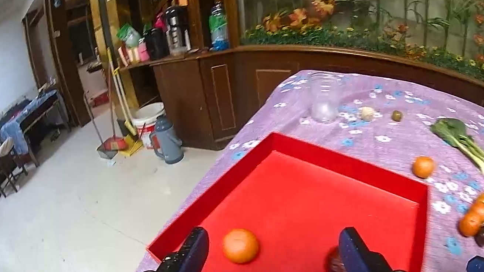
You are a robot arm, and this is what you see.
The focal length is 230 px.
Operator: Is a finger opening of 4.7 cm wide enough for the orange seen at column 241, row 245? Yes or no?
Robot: yes
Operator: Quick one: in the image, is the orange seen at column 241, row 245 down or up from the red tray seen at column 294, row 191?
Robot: down
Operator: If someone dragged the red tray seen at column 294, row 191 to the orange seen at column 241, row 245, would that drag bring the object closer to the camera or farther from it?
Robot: closer
